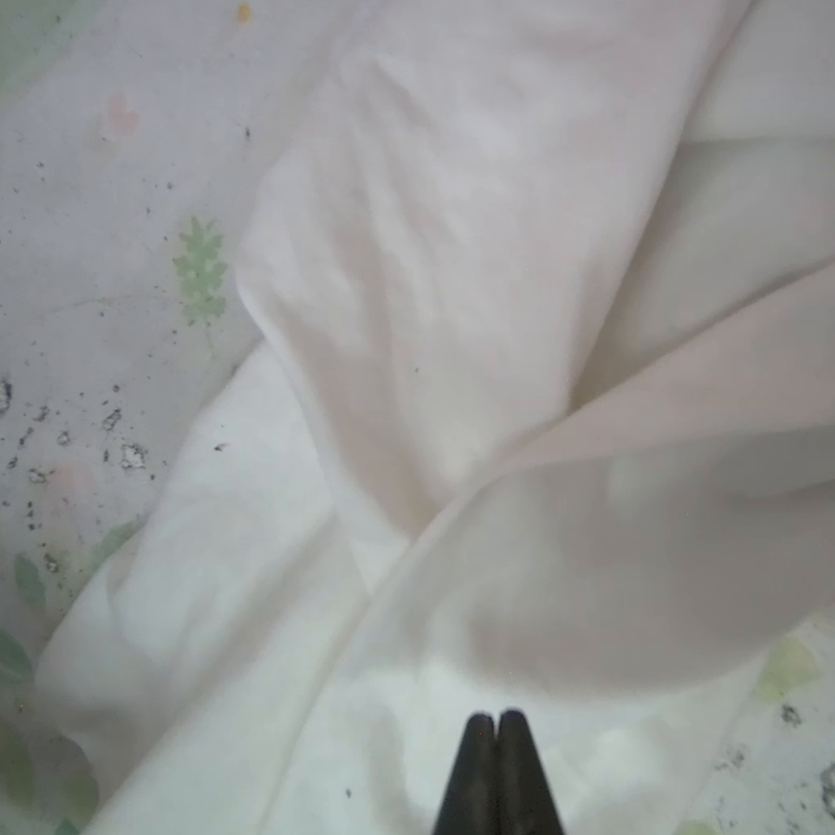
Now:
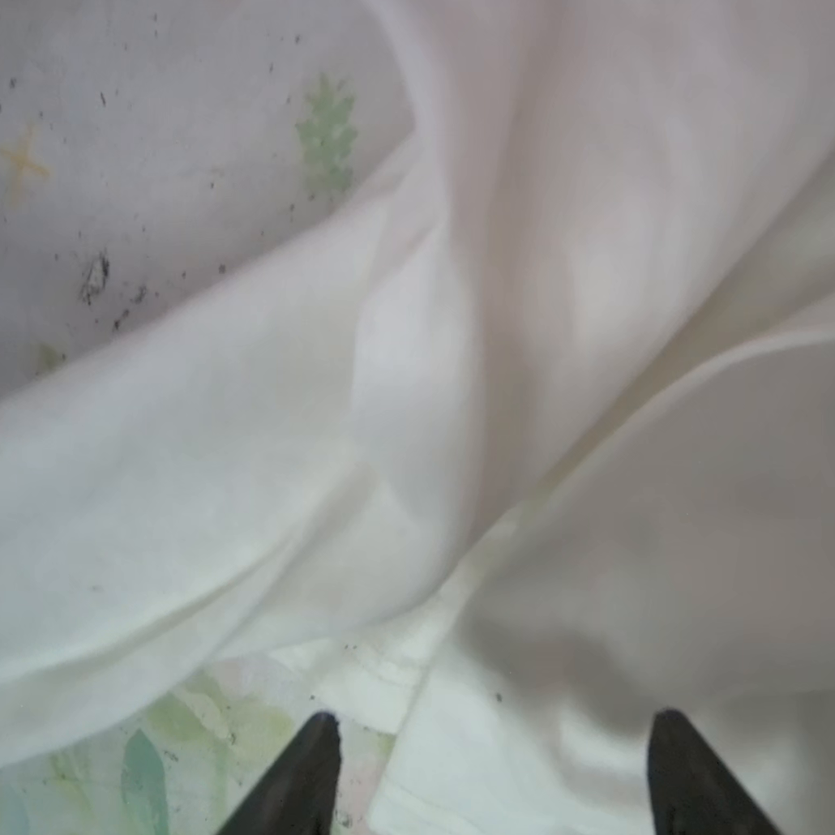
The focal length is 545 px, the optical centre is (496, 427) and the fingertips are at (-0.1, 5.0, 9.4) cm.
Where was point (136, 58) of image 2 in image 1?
[26, 201]
